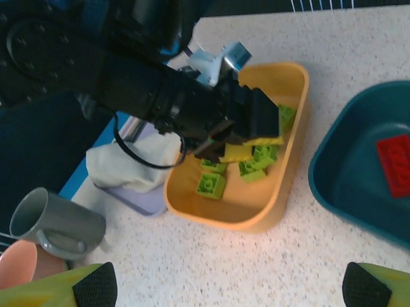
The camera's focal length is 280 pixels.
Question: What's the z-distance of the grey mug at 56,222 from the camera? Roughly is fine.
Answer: 16 in

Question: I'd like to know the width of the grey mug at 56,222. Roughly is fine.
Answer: 3 in

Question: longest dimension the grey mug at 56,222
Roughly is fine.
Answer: 5 in

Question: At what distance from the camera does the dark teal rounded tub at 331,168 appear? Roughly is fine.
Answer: 13 in

